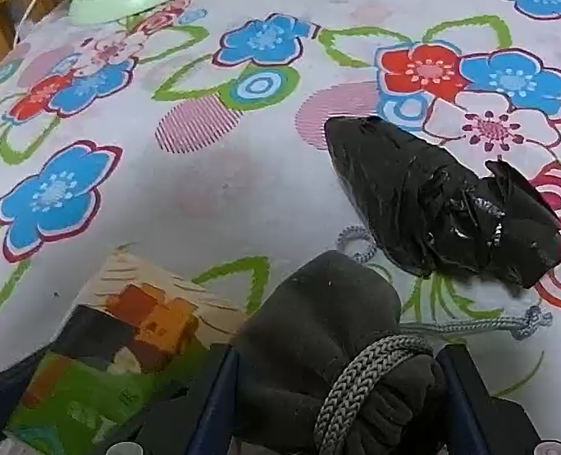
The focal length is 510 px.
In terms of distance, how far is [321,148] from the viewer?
247 mm

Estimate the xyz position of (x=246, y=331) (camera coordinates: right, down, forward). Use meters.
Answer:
(-0.009, 0.026, 0.124)

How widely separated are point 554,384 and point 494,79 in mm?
182

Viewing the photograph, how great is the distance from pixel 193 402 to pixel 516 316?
122mm

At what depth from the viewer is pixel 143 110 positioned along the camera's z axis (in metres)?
0.312

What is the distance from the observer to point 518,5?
12.65 inches

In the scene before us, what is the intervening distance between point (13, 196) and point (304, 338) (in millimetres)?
246

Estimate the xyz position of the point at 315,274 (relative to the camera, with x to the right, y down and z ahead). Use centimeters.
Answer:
(0.9, 1.2, 12.8)

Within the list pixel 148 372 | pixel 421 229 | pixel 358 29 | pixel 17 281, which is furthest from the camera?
pixel 358 29

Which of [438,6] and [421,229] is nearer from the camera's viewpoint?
[421,229]

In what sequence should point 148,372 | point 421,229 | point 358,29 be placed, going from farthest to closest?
point 358,29
point 421,229
point 148,372

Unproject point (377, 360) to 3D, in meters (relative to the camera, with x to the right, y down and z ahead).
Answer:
(0.020, 0.028, 0.102)

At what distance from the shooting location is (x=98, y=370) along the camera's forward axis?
13.4cm

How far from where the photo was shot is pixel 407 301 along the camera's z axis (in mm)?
179

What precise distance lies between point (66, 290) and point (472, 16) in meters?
0.309

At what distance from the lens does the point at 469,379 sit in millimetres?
95

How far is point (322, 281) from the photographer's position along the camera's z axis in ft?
0.412

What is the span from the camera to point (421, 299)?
0.583 ft

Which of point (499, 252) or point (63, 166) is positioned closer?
point (499, 252)

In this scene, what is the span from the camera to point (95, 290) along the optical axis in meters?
0.151

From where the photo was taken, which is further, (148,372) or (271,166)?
(271,166)

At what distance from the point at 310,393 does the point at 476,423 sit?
37 mm

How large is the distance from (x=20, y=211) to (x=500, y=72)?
0.290 metres
